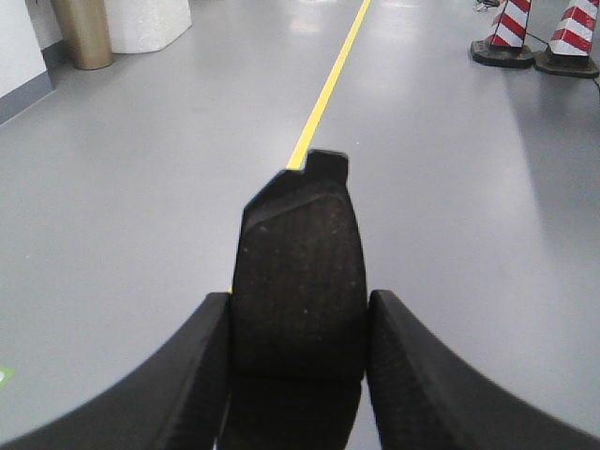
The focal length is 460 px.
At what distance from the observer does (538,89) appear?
2.668 m

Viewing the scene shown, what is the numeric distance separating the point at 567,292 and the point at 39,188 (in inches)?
76.35

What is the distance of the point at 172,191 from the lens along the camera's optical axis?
5.998 ft

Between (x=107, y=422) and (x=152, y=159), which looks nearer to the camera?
(x=107, y=422)

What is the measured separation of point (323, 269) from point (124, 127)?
7.627 ft

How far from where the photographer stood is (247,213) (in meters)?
0.132

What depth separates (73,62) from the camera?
282.9 cm

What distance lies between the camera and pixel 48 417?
1103mm

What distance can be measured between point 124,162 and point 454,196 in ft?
4.551

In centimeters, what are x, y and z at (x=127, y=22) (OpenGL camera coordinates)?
(-105.6, 116.1, -287.1)

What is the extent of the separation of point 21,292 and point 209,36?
2429 mm

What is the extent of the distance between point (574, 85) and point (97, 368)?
2843 mm

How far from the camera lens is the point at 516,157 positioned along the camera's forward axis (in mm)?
2078

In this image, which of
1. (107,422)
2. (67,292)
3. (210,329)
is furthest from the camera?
(67,292)

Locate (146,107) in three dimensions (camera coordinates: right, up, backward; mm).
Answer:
(-795, 535, -2419)

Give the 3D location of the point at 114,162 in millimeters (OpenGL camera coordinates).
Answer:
(-794, 203, -1998)

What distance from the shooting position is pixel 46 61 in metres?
2.757

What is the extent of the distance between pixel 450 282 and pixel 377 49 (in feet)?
7.011

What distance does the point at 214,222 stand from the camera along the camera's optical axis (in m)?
1.669

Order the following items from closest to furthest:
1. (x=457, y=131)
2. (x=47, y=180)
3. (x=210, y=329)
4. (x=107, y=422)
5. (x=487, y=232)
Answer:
1. (x=107, y=422)
2. (x=210, y=329)
3. (x=487, y=232)
4. (x=47, y=180)
5. (x=457, y=131)

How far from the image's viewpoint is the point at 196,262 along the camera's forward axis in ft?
4.943

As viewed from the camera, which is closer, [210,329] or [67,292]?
[210,329]

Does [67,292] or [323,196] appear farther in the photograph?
[67,292]
